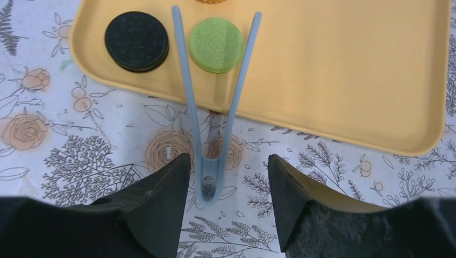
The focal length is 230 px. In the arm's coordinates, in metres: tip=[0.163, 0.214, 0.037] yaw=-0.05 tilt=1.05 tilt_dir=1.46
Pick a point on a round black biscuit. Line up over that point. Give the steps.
Round black biscuit: pixel (136, 42)
Going straight down, the gripper lands at: (225, 162)
Offset right in the image ≈ -0.067 m
Offset up in the image ≈ 0.087 m
Image right, in the arm's axes = (cos(yaw), sin(yaw)) = (cos(-0.05), sin(-0.05)) = (0.999, -0.050)
Image up, in the arm's axes = (-sin(yaw), cos(yaw)) = (0.050, 0.999)
Move = offset right · image right + offset up · image up = -0.067 · (0.999, -0.050) + 0.087 · (0.050, 0.999) = (-0.063, 0.090) m
Target = tip + move = (0.163, 0.214) + (-0.063, 0.090) = (0.100, 0.304) m
Distance to move = √((-0.063)² + 0.090²) = 0.110 m
Already lined up (within 0.02 m)? 0.110 ≥ 0.02, so no
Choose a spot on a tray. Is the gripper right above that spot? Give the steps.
Tray: pixel (346, 81)
Going straight down, the gripper lands at: (225, 162)
Offset right in the image ≈ 0.106 m
Offset up in the image ≈ 0.070 m
Image right, in the arm's axes = (cos(yaw), sin(yaw)) = (cos(-0.05), sin(-0.05)) = (0.999, -0.050)
Image up, in the arm's axes = (-sin(yaw), cos(yaw)) = (0.050, 0.999)
Move = offset right · image right + offset up · image up = 0.106 · (0.999, -0.050) + 0.070 · (0.050, 0.999) = (0.109, 0.065) m
Target = tip + move = (0.163, 0.214) + (0.109, 0.065) = (0.272, 0.279) m
Distance to move = √(0.109² + 0.065²) = 0.127 m
Lined up (within 0.02 m)? 0.127 ≥ 0.02, so no
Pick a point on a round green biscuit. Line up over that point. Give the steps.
Round green biscuit: pixel (215, 41)
Going straight down, the gripper lands at: (225, 162)
Offset right in the image ≈ -0.009 m
Offset up in the image ≈ 0.095 m
Image right, in the arm's axes = (cos(yaw), sin(yaw)) = (cos(-0.05), sin(-0.05)) = (0.999, -0.050)
Image up, in the arm's axes = (-sin(yaw), cos(yaw)) = (0.050, 0.999)
Move = offset right · image right + offset up · image up = -0.009 · (0.999, -0.050) + 0.095 · (0.050, 0.999) = (-0.004, 0.095) m
Target = tip + move = (0.163, 0.214) + (-0.004, 0.095) = (0.159, 0.309) m
Distance to move = √((-0.004)² + 0.095²) = 0.095 m
Already lined up (within 0.02 m)? 0.095 ≥ 0.02, so no
